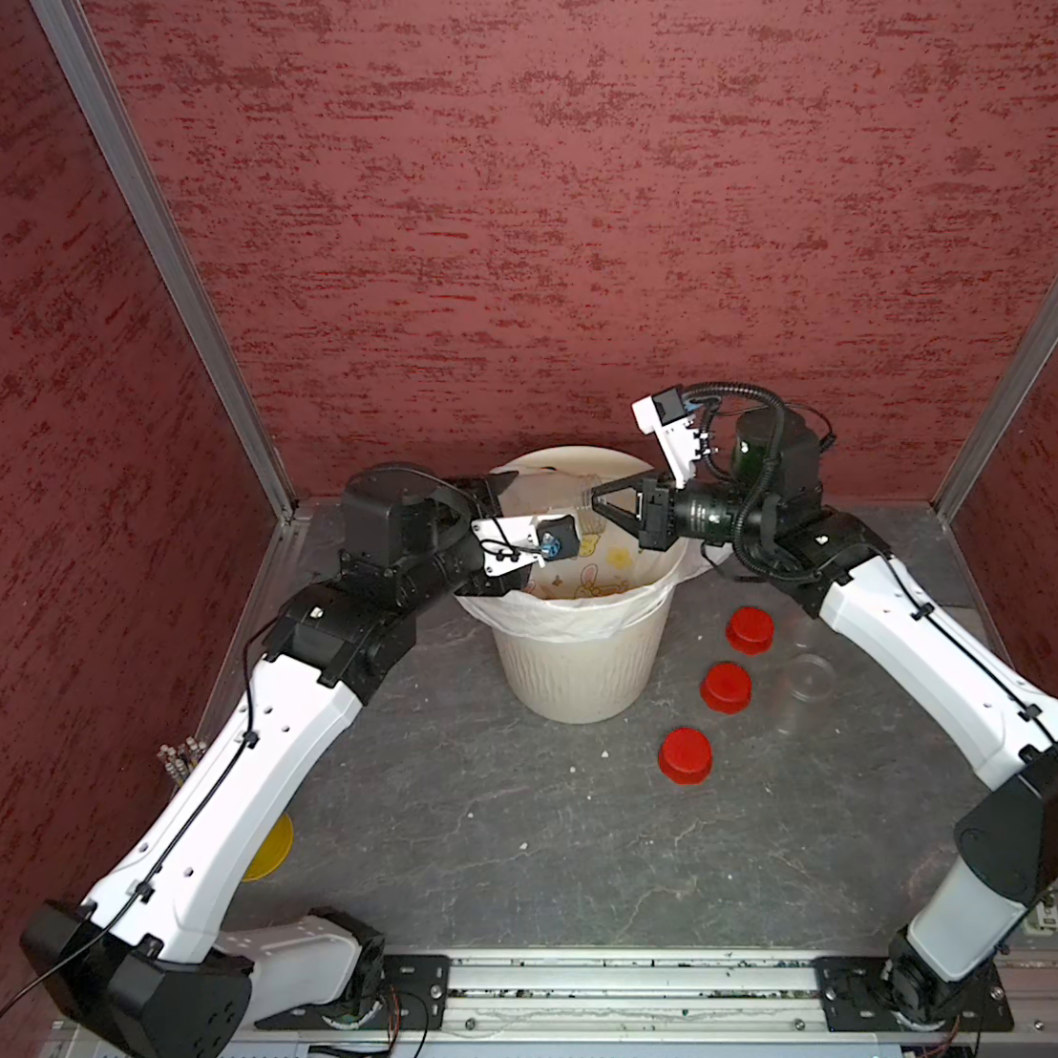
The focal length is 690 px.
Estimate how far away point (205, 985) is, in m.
0.405
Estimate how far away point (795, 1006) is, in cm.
75.6
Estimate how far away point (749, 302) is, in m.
0.963
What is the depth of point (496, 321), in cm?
98.8
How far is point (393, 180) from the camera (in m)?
0.847
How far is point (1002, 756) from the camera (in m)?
0.464
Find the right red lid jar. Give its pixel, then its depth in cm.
(782, 687), 100.7 cm
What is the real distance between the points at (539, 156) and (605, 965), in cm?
94.6
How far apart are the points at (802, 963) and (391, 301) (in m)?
0.993
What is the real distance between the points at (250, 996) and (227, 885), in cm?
9.5
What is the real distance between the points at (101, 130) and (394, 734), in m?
0.802
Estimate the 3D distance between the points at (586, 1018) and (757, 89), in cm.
103.5
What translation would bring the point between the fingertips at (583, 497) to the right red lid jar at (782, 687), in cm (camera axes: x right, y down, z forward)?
28.9, 24.6, 30.2
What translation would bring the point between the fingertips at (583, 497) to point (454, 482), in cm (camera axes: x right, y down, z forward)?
-11.8, -0.6, -7.7
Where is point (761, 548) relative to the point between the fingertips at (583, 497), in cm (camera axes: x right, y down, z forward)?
15.2, 5.5, -11.6
